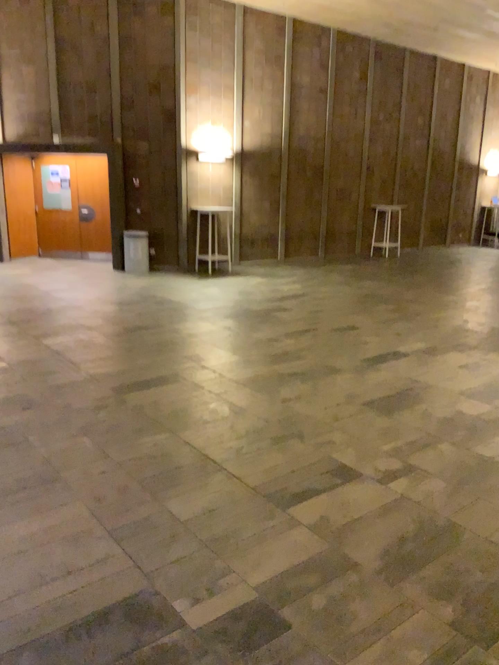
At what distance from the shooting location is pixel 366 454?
334cm

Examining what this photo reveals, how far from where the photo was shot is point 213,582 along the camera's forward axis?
2217 millimetres

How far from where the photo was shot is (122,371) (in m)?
4.72

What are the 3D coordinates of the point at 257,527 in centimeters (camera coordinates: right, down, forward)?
(4, 95, 259)

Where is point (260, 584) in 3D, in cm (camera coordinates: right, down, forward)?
(5, 104, 220)

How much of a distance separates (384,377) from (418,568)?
8.10ft

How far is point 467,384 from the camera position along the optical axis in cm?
454

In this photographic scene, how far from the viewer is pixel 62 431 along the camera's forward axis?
357 centimetres

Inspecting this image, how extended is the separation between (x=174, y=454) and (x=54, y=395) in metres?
1.38

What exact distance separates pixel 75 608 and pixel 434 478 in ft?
6.45

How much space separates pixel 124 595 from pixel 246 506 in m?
0.80

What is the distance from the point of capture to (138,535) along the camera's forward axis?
2512mm

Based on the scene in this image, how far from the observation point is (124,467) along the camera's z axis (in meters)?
3.12

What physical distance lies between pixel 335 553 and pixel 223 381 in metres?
2.25

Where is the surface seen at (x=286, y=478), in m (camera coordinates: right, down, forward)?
(0.21, 0.85, 3.06)

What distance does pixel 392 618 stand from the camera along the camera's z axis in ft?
6.76

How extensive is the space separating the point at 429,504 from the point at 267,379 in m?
1.99

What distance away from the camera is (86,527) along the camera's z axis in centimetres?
256
